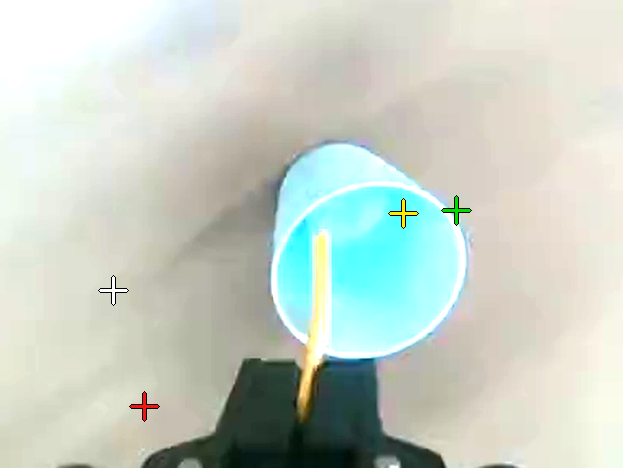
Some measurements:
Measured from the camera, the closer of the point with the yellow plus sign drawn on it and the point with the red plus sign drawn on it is the point with the yellow plus sign drawn on it.
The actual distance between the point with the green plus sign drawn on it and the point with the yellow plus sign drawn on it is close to five centimetres.
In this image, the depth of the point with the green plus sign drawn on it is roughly thirty-three centimetres.
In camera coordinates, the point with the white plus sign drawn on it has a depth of thirty-one centimetres.
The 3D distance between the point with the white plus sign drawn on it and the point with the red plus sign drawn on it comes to seven centimetres.
